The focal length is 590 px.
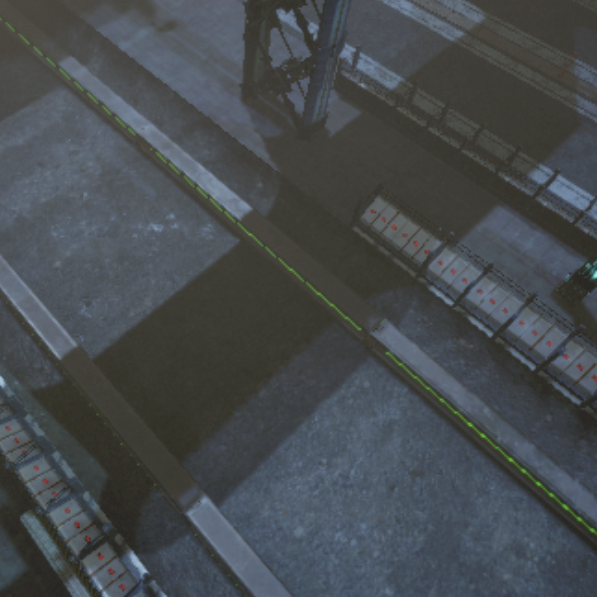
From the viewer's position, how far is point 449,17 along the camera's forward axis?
74.4 feet

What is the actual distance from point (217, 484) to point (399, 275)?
753cm

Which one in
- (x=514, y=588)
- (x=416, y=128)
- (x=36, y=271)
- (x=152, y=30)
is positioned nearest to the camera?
(x=514, y=588)

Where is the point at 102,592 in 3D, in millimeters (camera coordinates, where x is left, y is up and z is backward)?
(3997, -5898, -11906)

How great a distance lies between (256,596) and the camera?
13.4m

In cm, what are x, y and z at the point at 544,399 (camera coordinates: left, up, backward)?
(-588, -242, -1653)

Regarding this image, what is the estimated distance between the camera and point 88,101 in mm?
19984

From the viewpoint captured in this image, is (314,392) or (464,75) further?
(464,75)

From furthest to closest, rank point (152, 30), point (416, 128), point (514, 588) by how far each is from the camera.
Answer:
point (152, 30) > point (416, 128) > point (514, 588)

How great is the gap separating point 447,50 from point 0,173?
53.2 feet

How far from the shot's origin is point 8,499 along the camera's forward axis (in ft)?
42.6

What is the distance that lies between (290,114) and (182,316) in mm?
7216

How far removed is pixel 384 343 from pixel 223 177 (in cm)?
739

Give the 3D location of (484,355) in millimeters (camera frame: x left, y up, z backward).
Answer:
(-4654, -1390, -16925)

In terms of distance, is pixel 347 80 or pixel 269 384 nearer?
pixel 269 384

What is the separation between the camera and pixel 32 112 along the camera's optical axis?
19.7 m

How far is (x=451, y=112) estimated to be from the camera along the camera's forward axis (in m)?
20.4

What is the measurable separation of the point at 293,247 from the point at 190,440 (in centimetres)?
621

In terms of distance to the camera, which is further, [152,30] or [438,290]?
[152,30]

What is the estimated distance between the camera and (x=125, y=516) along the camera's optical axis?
13.8m

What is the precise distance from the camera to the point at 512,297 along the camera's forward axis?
1646cm

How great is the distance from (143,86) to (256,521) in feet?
48.2

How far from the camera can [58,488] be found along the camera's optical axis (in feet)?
42.3
